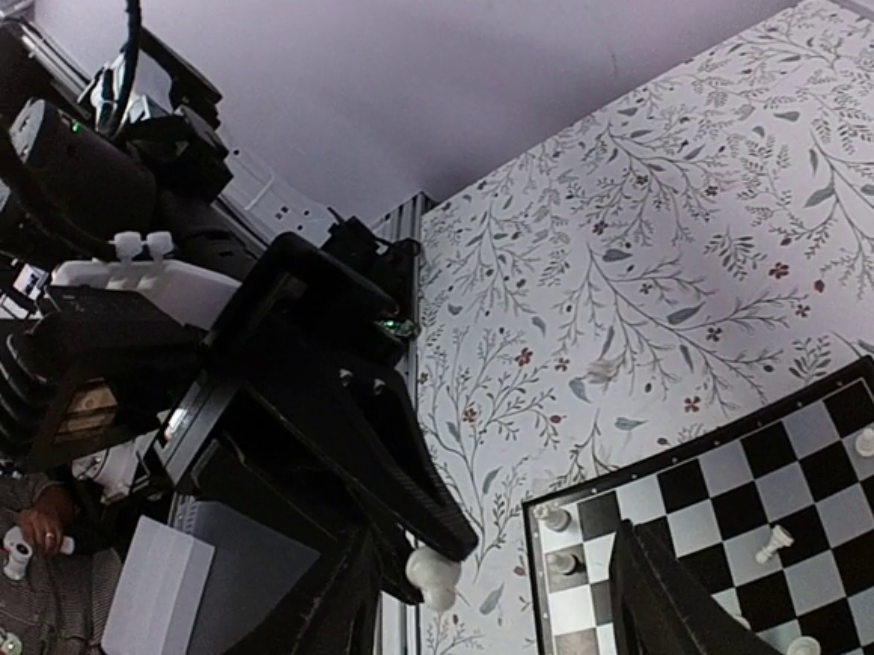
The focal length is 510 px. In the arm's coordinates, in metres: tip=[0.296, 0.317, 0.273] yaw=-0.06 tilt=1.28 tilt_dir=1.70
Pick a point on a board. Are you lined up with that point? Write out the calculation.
Board: at (868, 583)
Where the gripper would land if it went straight down: (720, 622)
Gap right in the picture: about 0.095 m
Gap up in the picture: about -0.007 m (measured parallel to the ground, though from here the point appears above the landing spot)
Picture right, in the arm's axes = (cos(yaw), sin(yaw)) = (cos(-0.06), sin(-0.06)) = (0.998, -0.060)
Picture up, in the arm's axes = (-sin(yaw), cos(yaw)) = (0.060, 0.998)
Move = gap right * picture right + gap up * picture up = 0.095 * (0.998, -0.060) + (-0.007) * (0.060, 0.998) = (0.094, -0.013) m
Goal = tip + move = (0.296, 0.317) + (0.094, -0.013) = (0.390, 0.304) m
Distance to move = sqrt(0.094^2 + (-0.013)^2) = 0.095 m
Lined up (within 0.02 m)? 0.095 >= 0.02, so no
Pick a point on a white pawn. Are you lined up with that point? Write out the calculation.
White pawn: at (433, 572)
Where the gripper would land if it went straight down: (720, 622)
Gap right in the picture: about -0.035 m
Gap up in the picture: about 0.006 m
Picture right, in the arm's axes = (cos(yaw), sin(yaw)) = (cos(-0.06), sin(-0.06)) = (0.998, -0.060)
Picture up, in the arm's axes = (-sin(yaw), cos(yaw)) = (0.060, 0.998)
Move = gap right * picture right + gap up * picture up = -0.035 * (0.998, -0.060) + 0.006 * (0.060, 0.998) = (-0.035, 0.008) m
Goal = tip + move = (0.296, 0.317) + (-0.035, 0.008) = (0.261, 0.325) m
Distance to move = sqrt((-0.035)^2 + 0.008^2) = 0.036 m
Lined up (within 0.02 m)? 0.036 >= 0.02, so no
